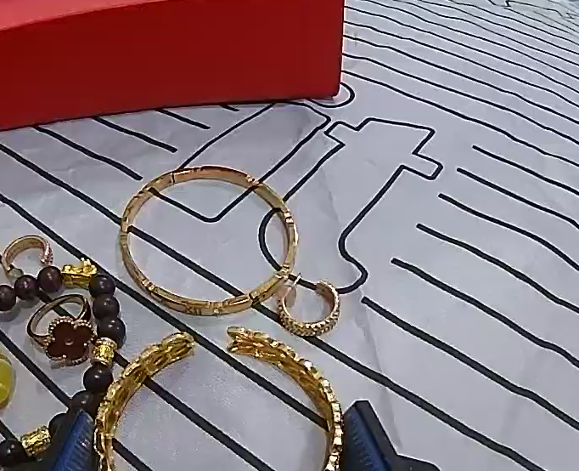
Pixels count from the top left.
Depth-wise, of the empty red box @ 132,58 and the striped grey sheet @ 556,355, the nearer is the striped grey sheet.
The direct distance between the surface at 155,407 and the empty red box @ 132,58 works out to 139 millimetres.
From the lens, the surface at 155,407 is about 126 millimetres away.
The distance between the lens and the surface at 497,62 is 259 millimetres.
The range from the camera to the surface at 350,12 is 296 millimetres.
